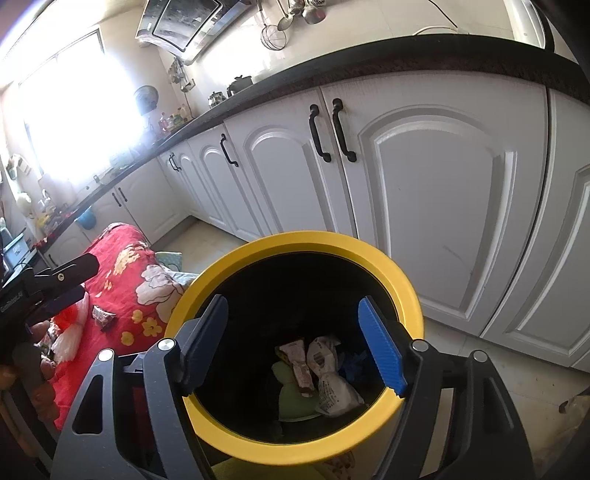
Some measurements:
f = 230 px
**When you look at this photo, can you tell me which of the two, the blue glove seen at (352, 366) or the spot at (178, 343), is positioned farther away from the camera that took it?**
the blue glove seen at (352, 366)

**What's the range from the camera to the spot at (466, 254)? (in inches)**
~13.4 in

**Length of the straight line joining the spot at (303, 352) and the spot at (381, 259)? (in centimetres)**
~23.4 cm

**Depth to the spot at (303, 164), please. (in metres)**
~0.515 m

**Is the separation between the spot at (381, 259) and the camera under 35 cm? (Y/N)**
Y

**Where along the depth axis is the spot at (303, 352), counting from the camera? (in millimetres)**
~367 mm

